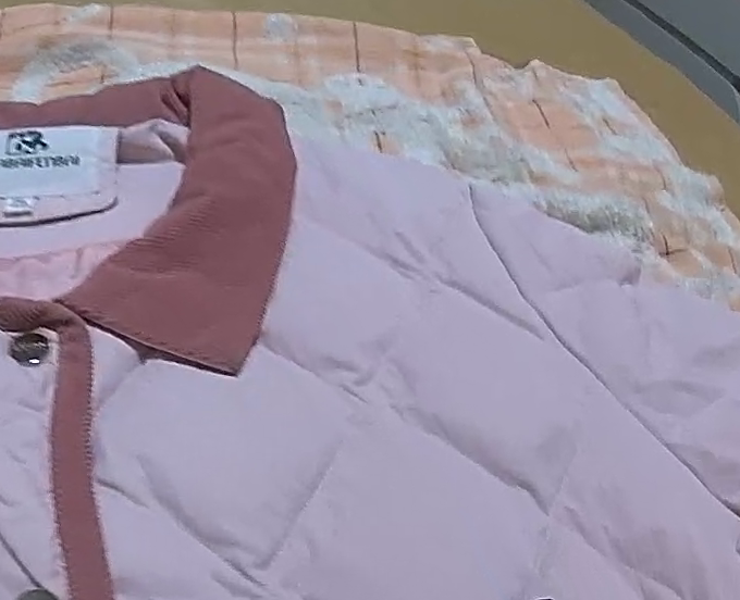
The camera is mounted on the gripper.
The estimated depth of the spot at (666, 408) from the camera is 9.6 inches.
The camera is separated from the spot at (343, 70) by 16.7 inches.
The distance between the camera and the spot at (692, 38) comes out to 54.0 inches.
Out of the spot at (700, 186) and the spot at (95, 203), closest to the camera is the spot at (95, 203).
